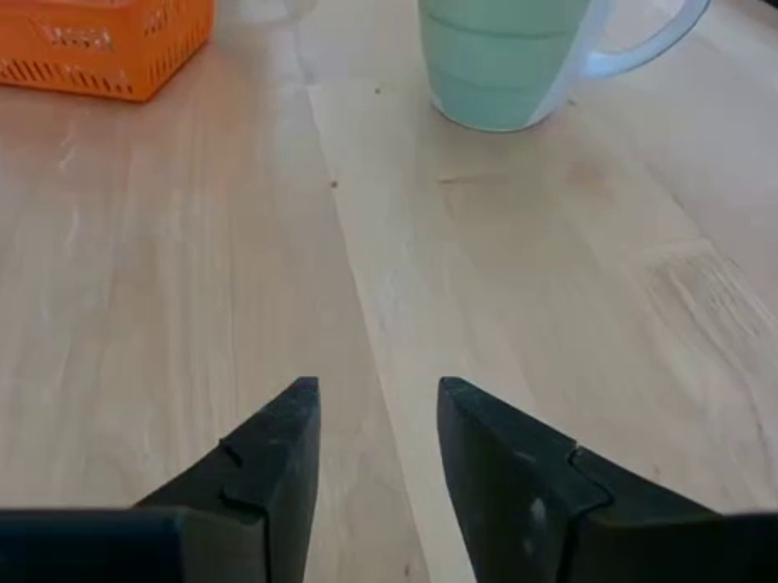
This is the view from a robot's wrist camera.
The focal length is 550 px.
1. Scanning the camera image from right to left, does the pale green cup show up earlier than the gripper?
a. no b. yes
b.
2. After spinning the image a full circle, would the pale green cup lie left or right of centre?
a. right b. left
a.
